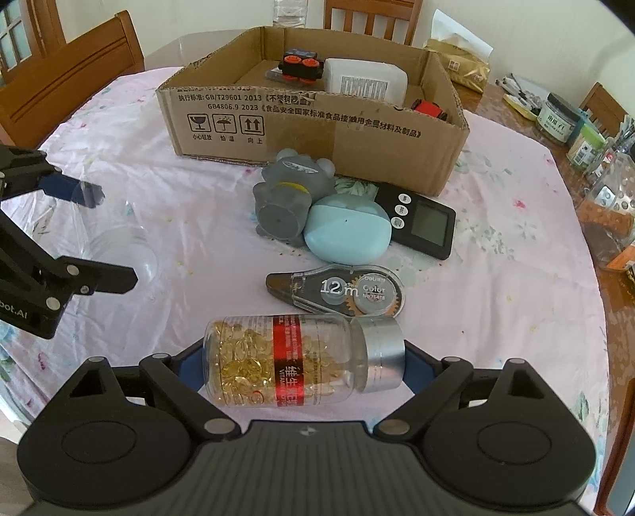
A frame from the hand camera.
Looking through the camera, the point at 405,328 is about 0.18 m away.
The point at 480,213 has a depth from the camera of 0.23 m.
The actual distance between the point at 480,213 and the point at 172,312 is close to 0.26 m.
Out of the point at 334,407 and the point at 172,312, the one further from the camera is the point at 172,312.
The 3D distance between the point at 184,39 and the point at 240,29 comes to 0.14 m.
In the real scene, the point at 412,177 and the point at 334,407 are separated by 0.18 m, point to point.
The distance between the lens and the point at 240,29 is 0.52 m.
